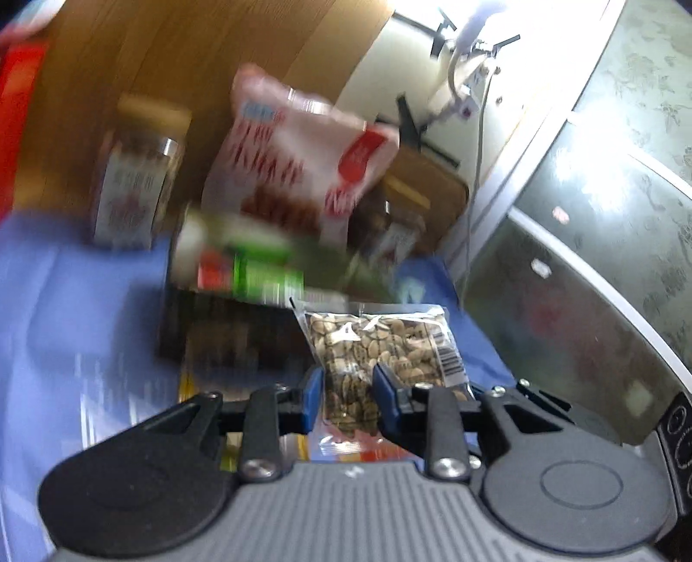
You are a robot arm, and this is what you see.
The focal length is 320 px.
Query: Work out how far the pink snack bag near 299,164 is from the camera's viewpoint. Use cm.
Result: 35.1 centimetres or so.
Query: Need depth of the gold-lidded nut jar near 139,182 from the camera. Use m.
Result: Maybe 0.246 metres.
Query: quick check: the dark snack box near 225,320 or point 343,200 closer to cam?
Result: The dark snack box near 225,320 sits closer.
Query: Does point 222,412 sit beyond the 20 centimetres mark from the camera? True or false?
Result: false
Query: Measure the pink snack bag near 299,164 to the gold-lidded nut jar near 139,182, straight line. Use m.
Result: It comes to 0.183 metres.
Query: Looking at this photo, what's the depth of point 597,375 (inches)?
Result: It's 18.5 inches away.
